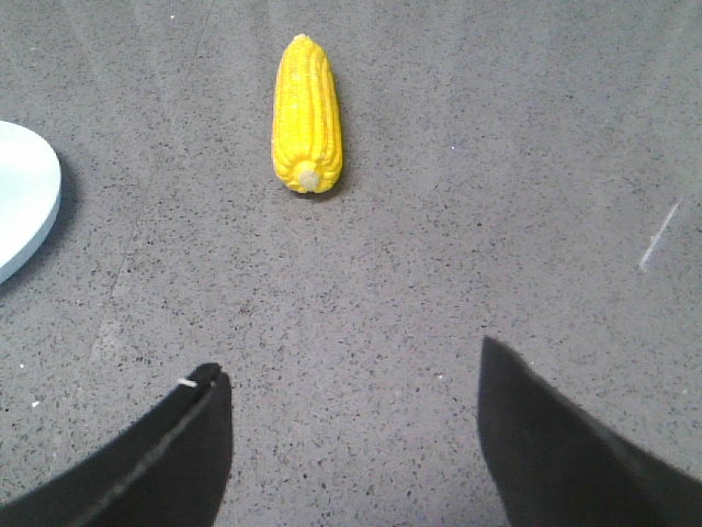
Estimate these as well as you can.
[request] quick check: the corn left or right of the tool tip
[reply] My answer: left.
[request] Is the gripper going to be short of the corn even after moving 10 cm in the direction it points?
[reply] Yes.
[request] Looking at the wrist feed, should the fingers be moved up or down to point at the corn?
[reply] Camera frame says up.
